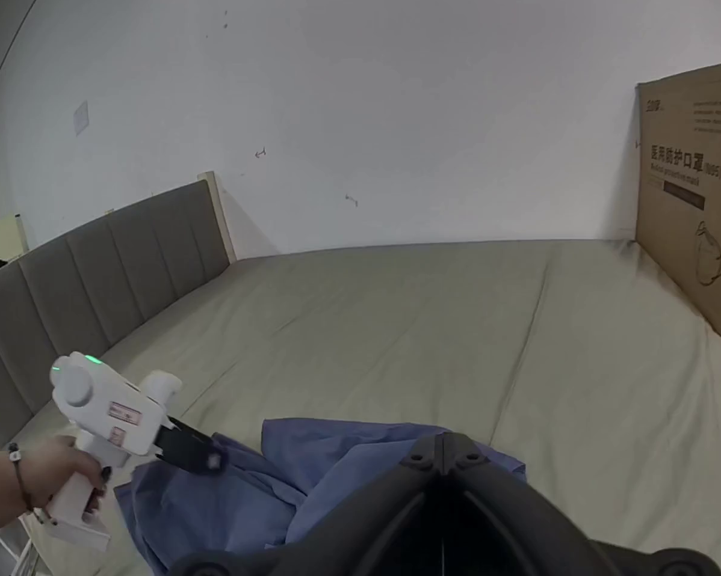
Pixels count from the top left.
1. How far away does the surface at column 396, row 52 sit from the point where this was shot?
The surface at column 396, row 52 sits 87.6 cm from the camera.
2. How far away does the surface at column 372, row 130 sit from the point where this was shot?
The surface at column 372, row 130 sits 100.7 cm from the camera.
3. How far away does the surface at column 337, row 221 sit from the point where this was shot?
The surface at column 337, row 221 sits 118.7 cm from the camera.
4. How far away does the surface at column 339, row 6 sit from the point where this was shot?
The surface at column 339, row 6 sits 86.3 cm from the camera.
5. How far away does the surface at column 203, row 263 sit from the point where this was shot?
The surface at column 203, row 263 sits 124.1 cm from the camera.
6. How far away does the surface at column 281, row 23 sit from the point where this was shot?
The surface at column 281, row 23 sits 94.6 cm from the camera.
